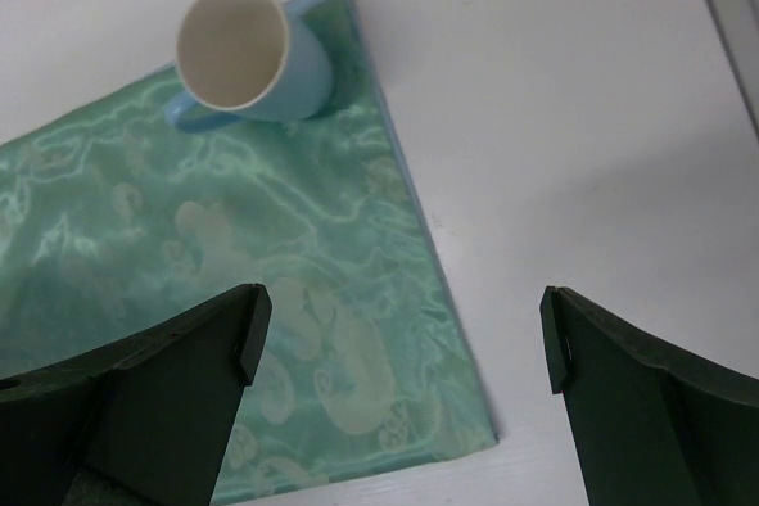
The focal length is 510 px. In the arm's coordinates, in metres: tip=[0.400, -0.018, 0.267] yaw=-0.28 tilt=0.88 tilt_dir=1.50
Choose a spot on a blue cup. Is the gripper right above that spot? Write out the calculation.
Blue cup: pixel (244, 57)
Spot straight below the gripper: (494, 254)
Error right in the picture ~ -0.183 m
Error up in the picture ~ 0.148 m
Picture right, in the arm's axes = (cos(yaw), sin(yaw)) = (cos(-0.28), sin(-0.28)) = (0.961, -0.276)
Picture up, in the arm's axes = (-sin(yaw), cos(yaw)) = (0.276, 0.961)
Move = error right * picture right + error up * picture up = -0.183 * (0.961, -0.276) + 0.148 * (0.276, 0.961) = (-0.135, 0.193) m
New position = tip + move = (0.400, -0.018) + (-0.135, 0.193) = (0.265, 0.175) m
Distance to move = sqrt((-0.135)**2 + 0.193**2) = 0.236 m
Lined up (within 0.02 m)? 0.236 >= 0.02, so no
